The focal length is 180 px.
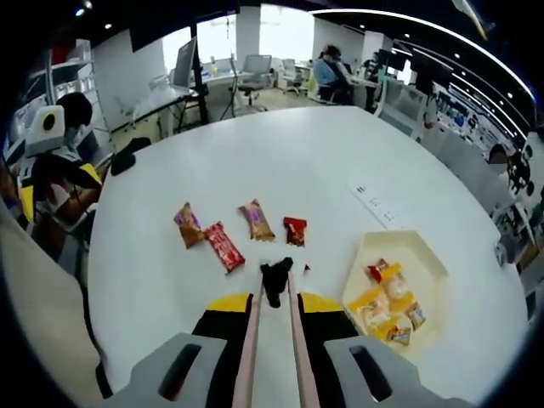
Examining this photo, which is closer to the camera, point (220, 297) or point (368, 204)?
point (220, 297)

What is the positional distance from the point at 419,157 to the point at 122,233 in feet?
3.00

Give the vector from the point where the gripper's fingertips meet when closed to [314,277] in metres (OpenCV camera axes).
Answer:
(0.042, 0.037, 0.105)

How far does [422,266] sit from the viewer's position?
8.92 inches

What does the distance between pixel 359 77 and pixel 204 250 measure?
4286mm

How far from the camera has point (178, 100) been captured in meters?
0.52

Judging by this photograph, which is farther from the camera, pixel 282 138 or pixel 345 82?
pixel 345 82

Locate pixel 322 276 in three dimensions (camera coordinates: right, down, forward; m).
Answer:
(0.066, 0.092, 0.233)

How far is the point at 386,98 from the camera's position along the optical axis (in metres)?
1.21

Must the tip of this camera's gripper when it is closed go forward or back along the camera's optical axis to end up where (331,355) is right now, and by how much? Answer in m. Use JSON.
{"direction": "back", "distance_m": 0.081}

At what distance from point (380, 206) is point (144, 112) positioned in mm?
800

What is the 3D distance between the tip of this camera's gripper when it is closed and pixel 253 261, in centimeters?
12.7

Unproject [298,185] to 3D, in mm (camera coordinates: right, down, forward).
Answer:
(46, -49, 350)

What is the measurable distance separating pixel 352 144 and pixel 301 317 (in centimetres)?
52.7

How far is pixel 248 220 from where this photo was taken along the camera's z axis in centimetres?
27.2

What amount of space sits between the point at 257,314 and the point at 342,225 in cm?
24.5

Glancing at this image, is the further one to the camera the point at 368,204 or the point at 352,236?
the point at 368,204

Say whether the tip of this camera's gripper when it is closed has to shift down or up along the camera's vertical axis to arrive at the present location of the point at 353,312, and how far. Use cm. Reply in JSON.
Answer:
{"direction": "down", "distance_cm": 7.0}

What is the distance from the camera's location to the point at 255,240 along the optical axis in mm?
261

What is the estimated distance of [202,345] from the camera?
5.0cm

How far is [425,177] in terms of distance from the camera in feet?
1.37

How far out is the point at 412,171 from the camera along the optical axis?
1.403ft

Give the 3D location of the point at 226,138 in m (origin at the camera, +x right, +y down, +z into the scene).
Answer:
(-0.139, -0.205, 0.474)

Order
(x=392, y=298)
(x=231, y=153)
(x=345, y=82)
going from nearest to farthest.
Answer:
(x=392, y=298), (x=231, y=153), (x=345, y=82)

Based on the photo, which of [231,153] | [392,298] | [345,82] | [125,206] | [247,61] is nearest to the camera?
[392,298]

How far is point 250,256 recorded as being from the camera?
251 millimetres

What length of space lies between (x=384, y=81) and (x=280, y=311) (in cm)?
184.1
